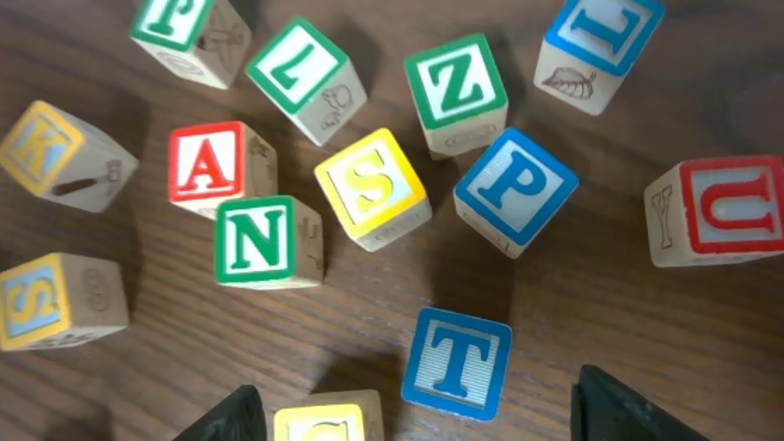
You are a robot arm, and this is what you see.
the cube seen at column 369, row 180 distance along gripper axis: 3.1 inches
the cube seen at column 369, row 180 horizontal side vs hand: left
